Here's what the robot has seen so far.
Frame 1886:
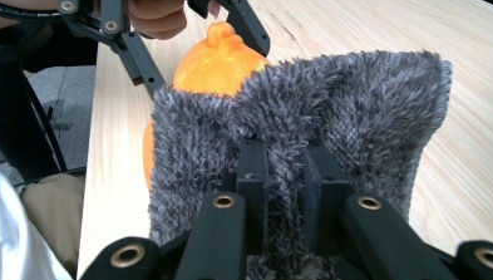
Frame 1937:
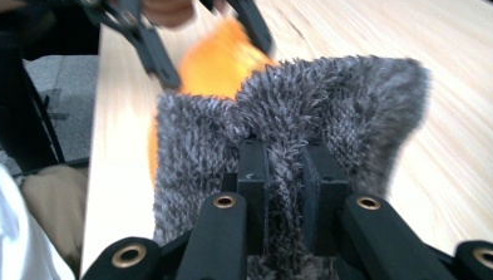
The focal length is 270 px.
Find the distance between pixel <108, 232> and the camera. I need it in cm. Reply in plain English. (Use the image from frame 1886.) From where the picture was taken, pixel <108, 232> is about 20.4 cm away.
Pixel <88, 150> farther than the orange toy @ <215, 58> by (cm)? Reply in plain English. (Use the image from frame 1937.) Pixel <88, 150> is farther from the camera than the orange toy @ <215, 58> by 100.9 cm.
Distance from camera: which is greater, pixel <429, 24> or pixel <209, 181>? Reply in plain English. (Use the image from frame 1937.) Of pixel <429, 24> and pixel <209, 181>, the one with the larger depth is pixel <429, 24>.
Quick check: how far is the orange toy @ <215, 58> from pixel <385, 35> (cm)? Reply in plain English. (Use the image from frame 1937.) The actual distance between the orange toy @ <215, 58> and pixel <385, 35> is close to 33.6 cm.
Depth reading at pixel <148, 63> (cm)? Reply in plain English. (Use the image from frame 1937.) Looking through the camera, pixel <148, 63> is about 14.4 cm away.
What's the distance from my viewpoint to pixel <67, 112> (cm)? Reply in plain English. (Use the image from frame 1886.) Judging by eye, pixel <67, 112> is 135.3 cm from the camera.
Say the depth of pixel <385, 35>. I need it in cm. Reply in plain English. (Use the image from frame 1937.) Relative to the camera, pixel <385, 35> sits at a depth of 37.1 cm.
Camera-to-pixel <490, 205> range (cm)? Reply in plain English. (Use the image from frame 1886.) Pixel <490, 205> lies at roughly 20.2 cm from the camera.
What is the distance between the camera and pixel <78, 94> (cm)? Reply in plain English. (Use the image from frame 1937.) The distance between the lens and pixel <78, 94> is 136.4 cm.
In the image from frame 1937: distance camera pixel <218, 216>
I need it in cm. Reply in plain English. The camera depth at pixel <218, 216> is 6.3 cm.
